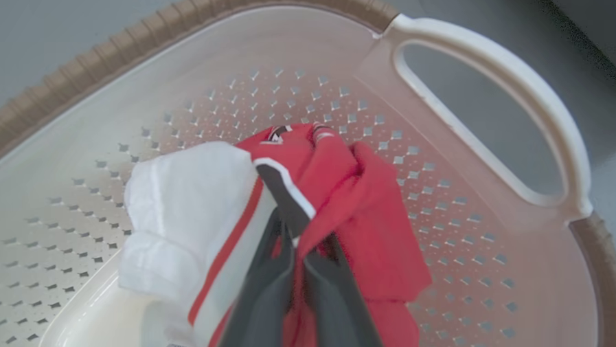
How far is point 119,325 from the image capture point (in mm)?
227

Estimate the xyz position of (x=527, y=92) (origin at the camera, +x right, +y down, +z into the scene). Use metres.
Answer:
(0.080, -0.030, 0.122)

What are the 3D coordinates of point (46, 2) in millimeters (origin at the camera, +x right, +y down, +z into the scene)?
(-226, -149, 285)

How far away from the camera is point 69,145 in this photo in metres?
0.138

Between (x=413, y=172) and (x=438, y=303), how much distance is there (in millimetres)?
90

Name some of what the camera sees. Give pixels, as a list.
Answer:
- striped garment (190, 228)

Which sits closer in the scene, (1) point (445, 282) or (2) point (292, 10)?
(2) point (292, 10)

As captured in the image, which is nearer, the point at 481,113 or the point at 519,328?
the point at 519,328

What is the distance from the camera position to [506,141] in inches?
12.69

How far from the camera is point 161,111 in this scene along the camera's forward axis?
6.50 inches

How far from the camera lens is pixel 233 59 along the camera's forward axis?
163mm

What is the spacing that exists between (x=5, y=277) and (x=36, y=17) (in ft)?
0.775

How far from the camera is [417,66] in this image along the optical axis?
324 mm

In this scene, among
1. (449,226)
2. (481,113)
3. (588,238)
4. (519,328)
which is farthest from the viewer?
(481,113)

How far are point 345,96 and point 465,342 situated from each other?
15.4 cm

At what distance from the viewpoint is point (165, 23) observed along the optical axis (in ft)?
0.429

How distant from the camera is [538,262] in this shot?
153 millimetres

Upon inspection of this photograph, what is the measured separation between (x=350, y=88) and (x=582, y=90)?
32.5 cm
